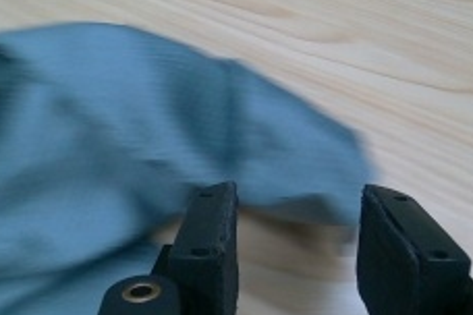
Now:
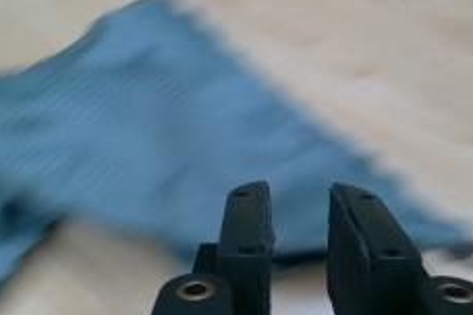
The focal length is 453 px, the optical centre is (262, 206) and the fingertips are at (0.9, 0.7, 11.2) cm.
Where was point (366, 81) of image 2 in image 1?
[341, 47]
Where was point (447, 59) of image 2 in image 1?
[425, 14]
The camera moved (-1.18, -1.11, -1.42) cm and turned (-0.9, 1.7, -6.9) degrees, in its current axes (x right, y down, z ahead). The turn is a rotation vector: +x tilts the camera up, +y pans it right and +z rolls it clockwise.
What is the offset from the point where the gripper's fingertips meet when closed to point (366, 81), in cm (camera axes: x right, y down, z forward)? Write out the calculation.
Same point in image 1: (341, 47)
Lens distortion: small
With the camera's turn undone = (341, 47) rotated by (0.9, -1.7, 6.9) degrees = (347, 50)
Parallax in y = 50 - 81 = -31 px
Pixels from centre = 50 - 206 = -156 px
Depth = (focal length * move down - pixels from centre * move ahead) / parallax = (453 * (-1.11) - (-156) * (-1.42)) / (-31) = (-502.83 - 221.52) / (-31) = -724.35 / (-31) = 23.4 cm
Right of the camera = (x - centre x) * depth / focal length = (366 - 262) * 23.4 / 453 = 5.4 cm
Down from the camera = (y - centre y) * depth / focal length = (81 - 206) * 23.4 / 453 = -6.5 cm
Offset = (right, down, depth) - fingertips = (5.4, -6.5, 23.4) - (0.9, 0.7, 11.2) = (4.5, -7.2, 12.2) cm
Between the fingers? no
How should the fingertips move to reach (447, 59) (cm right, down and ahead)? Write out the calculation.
Same point in image 1: (425, 14)
Lens distortion: small
With the camera's turn undone = (425, 14) rotated by (0.9, -1.7, 6.9) degrees = (433, 28)
Parallax in y = 28 - 59 = -31 px
Pixels from centre = 28 - 206 = -178 px
Depth = (focal length * move down - pixels from centre * move ahead) / parallax = (453 * (-1.11) - (-178) * (-1.42)) / (-31) = (-502.83 - 252.76) / (-31) = -755.59 / (-31) = 24.4 cm
Right of the camera = (x - centre x) * depth / focal length = (447 - 262) * 24.4 / 453 = 10.0 cm
Down from the camera = (y - centre y) * depth / focal length = (59 - 206) * 24.4 / 453 = -7.9 cm
Offset = (right, down, depth) - fingertips = (10.0, -7.9, 24.4) - (0.9, 0.7, 11.2) = (9.1, -8.6, 13.2) cm
Between the fingers? no
